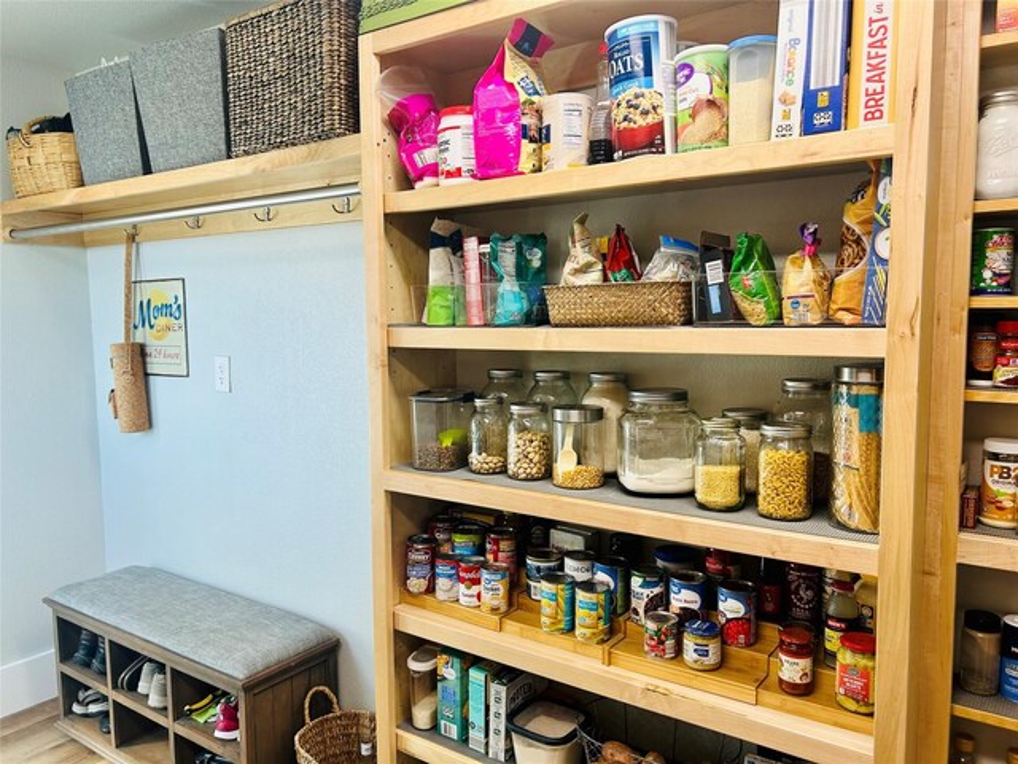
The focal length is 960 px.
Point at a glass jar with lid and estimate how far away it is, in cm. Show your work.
Pixel: (818, 417)
Endpoints: (800, 378), (827, 500)
Apparent size = √((827 − 800)² + (500 − 378)²) = 125 px
Actual size ≈ 22.2 cm
Depth = focal length × actual size ÷ apparent size = 960 × 22.2 ÷ 125 = 170.5 cm
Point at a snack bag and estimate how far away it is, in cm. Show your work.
Pixel: (511, 105)
Endpoints: (498, 177), (524, 19)
Apparent size = √((524 − 498)² + (177 − 19)²) = 160 px
Actual size ≈ 29.6 cm
Depth = focal length × actual size ÷ apparent size = 960 × 29.6 ÷ 160 = 177.6 cm
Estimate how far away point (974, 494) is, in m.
1.618
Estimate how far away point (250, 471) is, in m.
2.858
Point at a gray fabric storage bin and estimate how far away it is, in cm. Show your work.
Pixel: (183, 99)
Endpoints: (182, 37), (183, 166)
Apparent size = √((183 − 182)² + (166 − 37)²) = 129 px
Actual size ≈ 33.0 cm
Depth = focal length × actual size ÷ apparent size = 960 × 33.0 ÷ 129 = 245.6 cm
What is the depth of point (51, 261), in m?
3.218
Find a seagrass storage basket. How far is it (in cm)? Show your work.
Pixel: (621, 304)
Endpoints: (547, 306), (692, 303)
Apparent size = √((692 − 547)² + (306 − 303)²) = 145 px
Actual size ≈ 25.6 cm
Depth = focal length × actual size ÷ apparent size = 960 × 25.6 ÷ 145 = 169.5 cm
